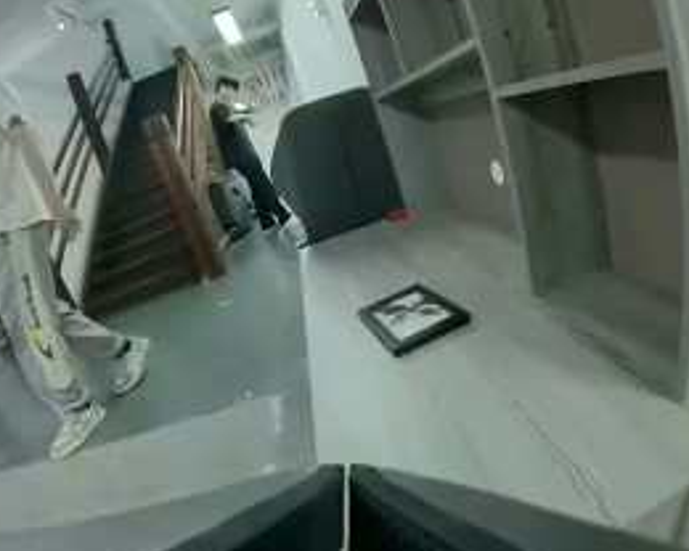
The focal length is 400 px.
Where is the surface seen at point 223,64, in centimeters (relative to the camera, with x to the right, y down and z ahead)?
(-126.4, -220.8, 381.2)

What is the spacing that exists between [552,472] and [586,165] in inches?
15.11

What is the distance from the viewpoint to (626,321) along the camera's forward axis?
1.292ft

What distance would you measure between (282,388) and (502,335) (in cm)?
100.8

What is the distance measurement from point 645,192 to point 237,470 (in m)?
1.482

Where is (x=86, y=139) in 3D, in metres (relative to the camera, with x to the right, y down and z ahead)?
(-2.722, -1.438, 3.671)

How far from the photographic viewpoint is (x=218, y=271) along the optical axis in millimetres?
3011

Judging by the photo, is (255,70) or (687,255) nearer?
(687,255)

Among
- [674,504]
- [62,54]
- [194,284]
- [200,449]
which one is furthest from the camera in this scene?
[62,54]

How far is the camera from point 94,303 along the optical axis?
3.020m

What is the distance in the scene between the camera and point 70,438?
4.574ft

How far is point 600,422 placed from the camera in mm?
297

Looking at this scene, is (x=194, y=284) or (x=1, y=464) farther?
(x=194, y=284)

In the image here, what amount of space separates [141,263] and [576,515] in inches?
135.12

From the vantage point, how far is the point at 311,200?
1188 mm

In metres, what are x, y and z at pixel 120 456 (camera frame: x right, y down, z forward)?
(-0.851, 0.690, 1.329)

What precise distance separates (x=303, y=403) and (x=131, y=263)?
252.2cm

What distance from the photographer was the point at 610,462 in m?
0.259

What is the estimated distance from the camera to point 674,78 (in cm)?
19.3

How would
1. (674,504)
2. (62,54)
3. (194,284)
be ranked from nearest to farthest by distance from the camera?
(674,504) < (194,284) < (62,54)

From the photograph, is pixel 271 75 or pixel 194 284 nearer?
pixel 194 284

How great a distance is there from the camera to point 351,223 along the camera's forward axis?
1.255m

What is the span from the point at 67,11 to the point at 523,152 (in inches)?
195.70
